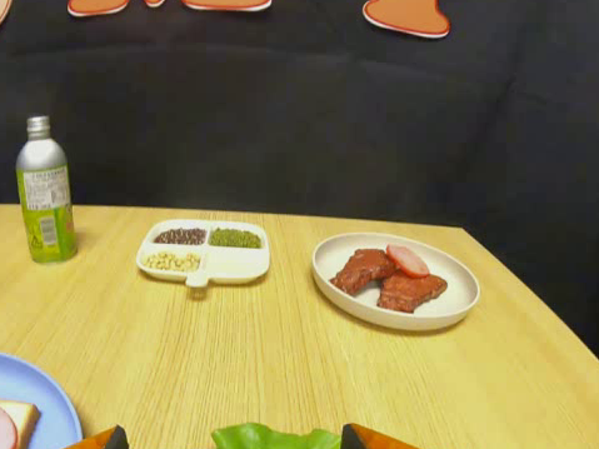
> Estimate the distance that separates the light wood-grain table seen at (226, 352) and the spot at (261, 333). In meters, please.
~0.044 meters
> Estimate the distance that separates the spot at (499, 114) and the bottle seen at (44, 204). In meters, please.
~0.763 meters
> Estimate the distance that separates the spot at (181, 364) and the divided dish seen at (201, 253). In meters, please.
~0.202 meters
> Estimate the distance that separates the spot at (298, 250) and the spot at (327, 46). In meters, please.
~0.395 meters
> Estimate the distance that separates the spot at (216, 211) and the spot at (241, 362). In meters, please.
~0.412 meters
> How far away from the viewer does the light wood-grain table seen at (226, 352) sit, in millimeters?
Approximately 333 millimeters.
